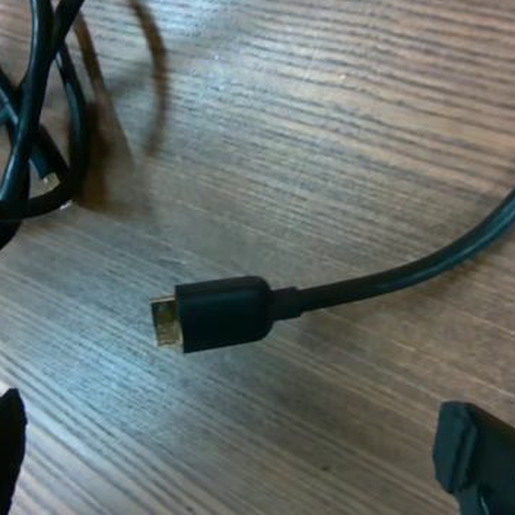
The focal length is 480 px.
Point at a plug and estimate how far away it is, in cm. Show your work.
Location: (221, 312)
Edges: (222, 281), (230, 344)
Span in pixels = √((230 - 222)² + (344 - 281)²) = 64 px
Physical span ≈ 1.6 cm
Distance = focal length × physical span / span in pixels = 480 × 1.6 / 64 = 12.0 cm
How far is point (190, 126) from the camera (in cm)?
15.4
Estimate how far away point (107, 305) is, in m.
0.173
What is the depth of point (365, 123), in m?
0.131
